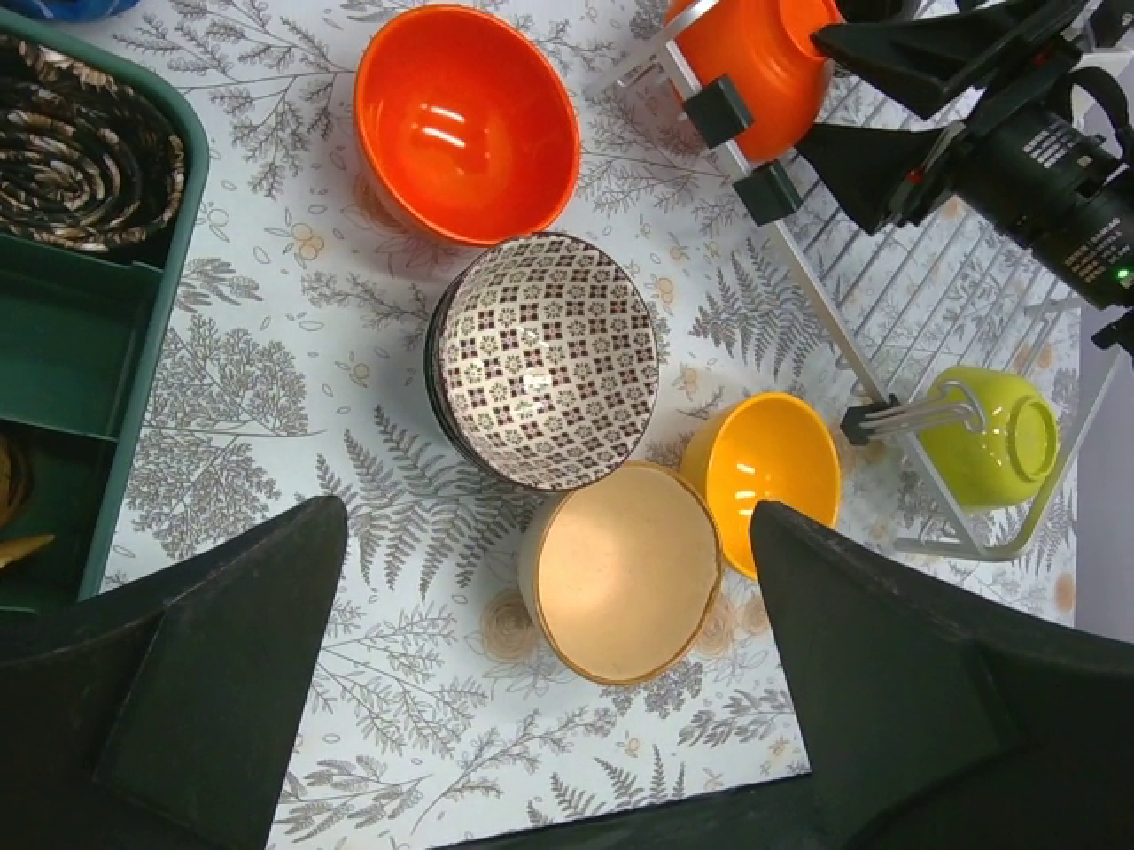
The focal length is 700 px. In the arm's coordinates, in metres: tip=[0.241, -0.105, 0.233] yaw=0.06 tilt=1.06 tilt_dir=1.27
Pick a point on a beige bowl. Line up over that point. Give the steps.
Beige bowl: at (621, 556)
Spot straight below the gripper: (314, 497)
Gap right in the picture ≈ 0.169 m
Gap up in the picture ≈ -0.035 m
Picture right, in the arm's axes = (cos(yaw), sin(yaw)) = (cos(0.06), sin(0.06)) = (0.998, 0.060)
Picture up, in the arm's axes = (-sin(yaw), cos(yaw)) = (-0.060, 0.998)
Move = gap right × picture right + gap up × picture up = 0.169 × (0.998, 0.060) + (-0.035) × (-0.060, 0.998) = (0.171, -0.025) m
Goal = tip + move = (0.241, -0.105) + (0.171, -0.025) = (0.412, -0.130) m
Distance to move = √(0.171² + (-0.025)²) = 0.173 m
Lined up before the move (within 0.02 m)? 0.173 ≥ 0.02, so no
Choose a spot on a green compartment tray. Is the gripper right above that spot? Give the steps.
Green compartment tray: at (84, 317)
Spot straight below the gripper: (314, 497)
Gap right in the picture ≈ -0.097 m
Gap up in the picture ≈ 0.075 m
Picture right, in the arm's axes = (cos(yaw), sin(yaw)) = (cos(0.06), sin(0.06)) = (0.998, 0.060)
Picture up, in the arm's axes = (-sin(yaw), cos(yaw)) = (-0.060, 0.998)
Move = gap right × picture right + gap up × picture up = -0.097 × (0.998, 0.060) + 0.075 × (-0.060, 0.998) = (-0.101, 0.069) m
Goal = tip + move = (0.241, -0.105) + (-0.101, 0.069) = (0.140, -0.036) m
Distance to move = √((-0.101)² + 0.069²) = 0.122 m
Lined up (within 0.02 m)? 0.122 ≥ 0.02, so no
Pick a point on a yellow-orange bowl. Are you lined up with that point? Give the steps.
Yellow-orange bowl: at (766, 450)
Spot straight below the gripper: (314, 497)
Gap right in the picture ≈ 0.267 m
Gap up in the picture ≈ 0.028 m
Picture right, in the arm's axes = (cos(yaw), sin(yaw)) = (cos(0.06), sin(0.06)) = (0.998, 0.060)
Picture up, in the arm's axes = (-sin(yaw), cos(yaw)) = (-0.060, 0.998)
Move = gap right × picture right + gap up × picture up = 0.267 × (0.998, 0.060) + 0.028 × (-0.060, 0.998) = (0.265, 0.044) m
Goal = tip + move = (0.241, -0.105) + (0.265, 0.044) = (0.506, -0.061) m
Distance to move = √(0.265² + 0.044²) = 0.269 m
Lined up (within 0.02 m)? 0.269 ≥ 0.02, so no
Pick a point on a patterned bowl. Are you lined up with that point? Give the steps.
Patterned bowl: at (541, 353)
Spot straight below the gripper: (314, 497)
Gap right in the picture ≈ 0.106 m
Gap up in the picture ≈ 0.075 m
Picture right, in the arm's axes = (cos(yaw), sin(yaw)) = (cos(0.06), sin(0.06)) = (0.998, 0.060)
Picture up, in the arm's axes = (-sin(yaw), cos(yaw)) = (-0.060, 0.998)
Move = gap right × picture right + gap up × picture up = 0.106 × (0.998, 0.060) + 0.075 × (-0.060, 0.998) = (0.101, 0.081) m
Goal = tip + move = (0.241, -0.105) + (0.101, 0.081) = (0.342, -0.024) m
Distance to move = √(0.101² + 0.081²) = 0.129 m
Lined up (within 0.02 m)? 0.129 ≥ 0.02, so no
